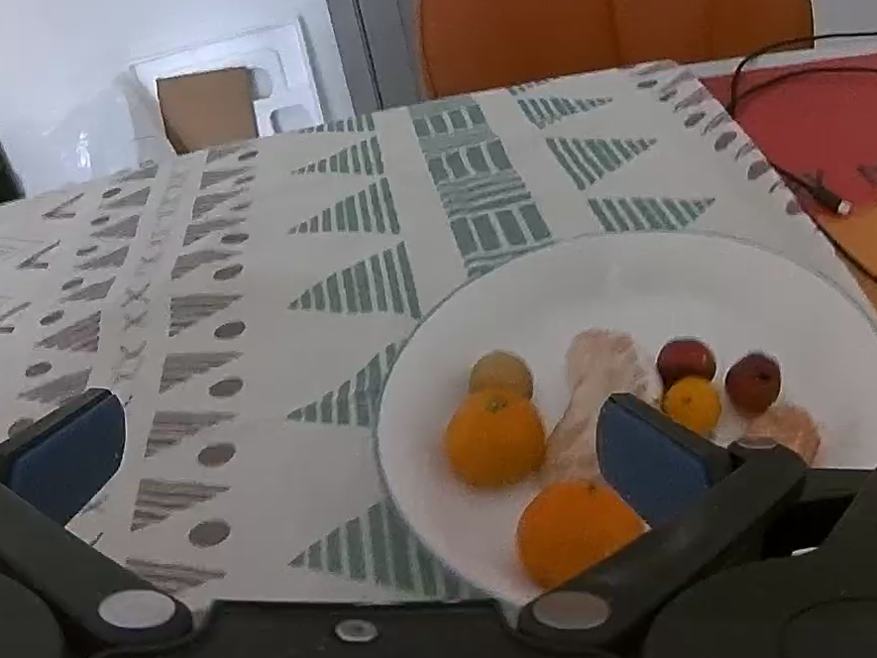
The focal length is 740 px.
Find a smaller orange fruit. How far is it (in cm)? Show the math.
Pixel: (496, 430)
Edges: (445, 449), (542, 427)
Span in the image = √((542 − 445)² + (449 − 427)²) = 99 px
True span ≈ 3.8 cm
Depth = focal length × true span / span in the image = 740 × 3.8 / 99 = 28.4 cm
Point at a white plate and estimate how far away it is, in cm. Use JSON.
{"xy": [662, 286], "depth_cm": 32.8}
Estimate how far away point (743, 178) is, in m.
0.41
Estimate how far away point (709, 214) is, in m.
0.40
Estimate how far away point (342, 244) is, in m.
0.46
